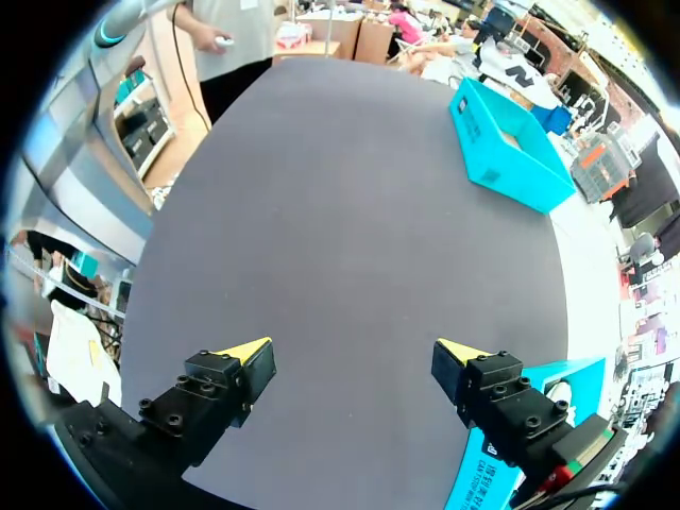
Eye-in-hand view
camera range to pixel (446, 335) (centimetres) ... 31.8
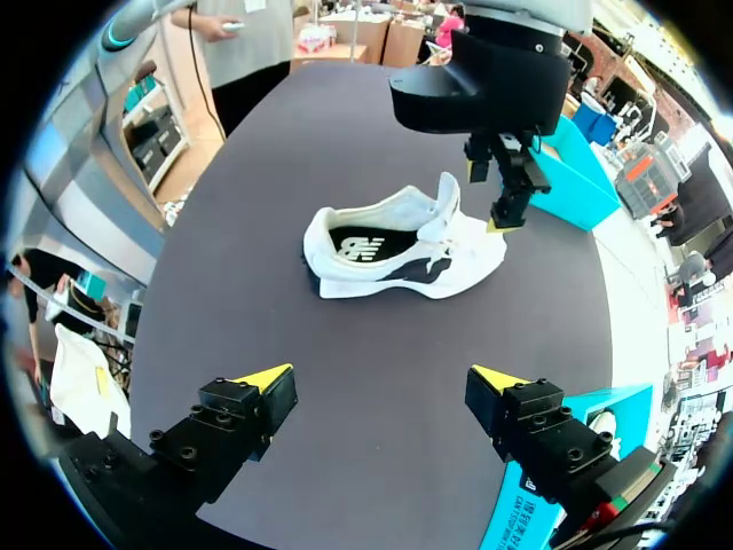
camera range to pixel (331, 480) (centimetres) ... 23.4
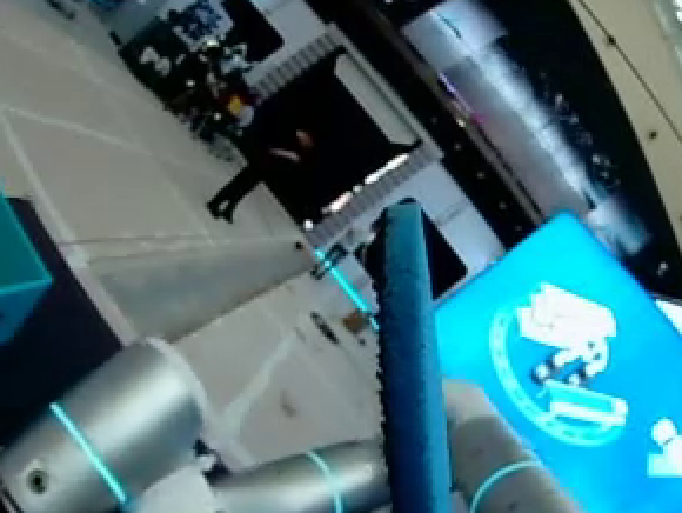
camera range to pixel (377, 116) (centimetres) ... 731.1
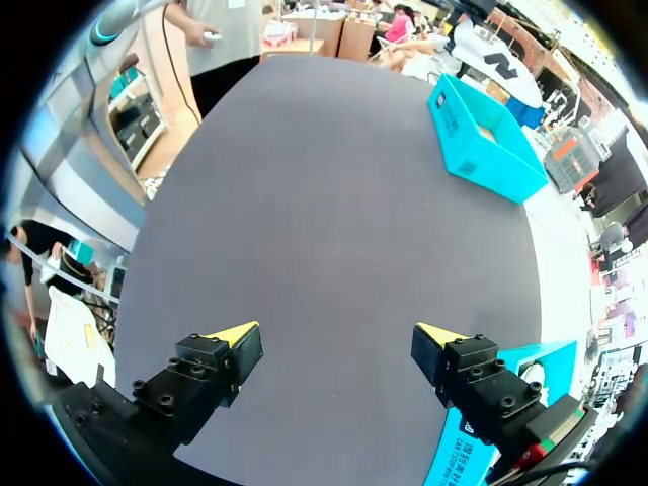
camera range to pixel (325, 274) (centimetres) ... 32.3
